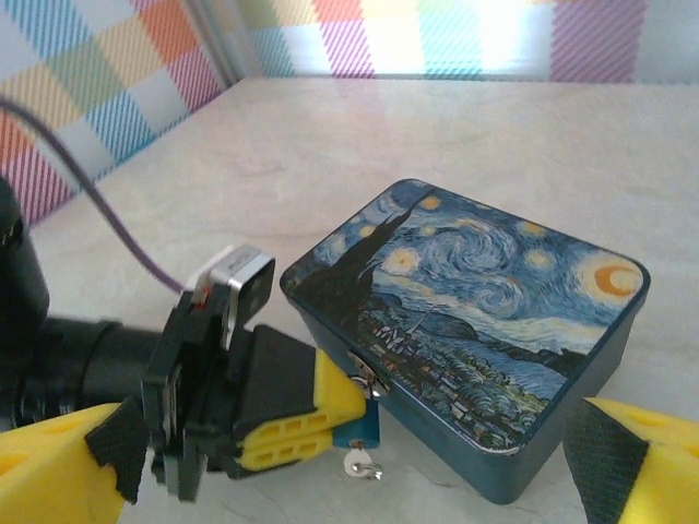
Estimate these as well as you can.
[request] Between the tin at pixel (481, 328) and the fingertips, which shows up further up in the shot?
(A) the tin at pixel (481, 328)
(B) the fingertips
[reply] A
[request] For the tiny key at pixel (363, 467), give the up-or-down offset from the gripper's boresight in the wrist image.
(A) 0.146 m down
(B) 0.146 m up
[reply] A
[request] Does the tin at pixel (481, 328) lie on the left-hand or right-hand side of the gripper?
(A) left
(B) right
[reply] B
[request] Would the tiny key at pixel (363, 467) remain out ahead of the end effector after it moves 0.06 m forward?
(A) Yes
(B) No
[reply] A
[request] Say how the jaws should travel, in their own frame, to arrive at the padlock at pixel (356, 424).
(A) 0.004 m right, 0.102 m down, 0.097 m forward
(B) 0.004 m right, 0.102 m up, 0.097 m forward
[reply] A
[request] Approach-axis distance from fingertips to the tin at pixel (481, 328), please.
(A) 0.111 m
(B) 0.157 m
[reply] A
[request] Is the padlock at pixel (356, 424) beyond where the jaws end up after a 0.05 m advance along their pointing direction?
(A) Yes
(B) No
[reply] A
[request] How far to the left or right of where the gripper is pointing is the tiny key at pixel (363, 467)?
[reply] 0.009 m right
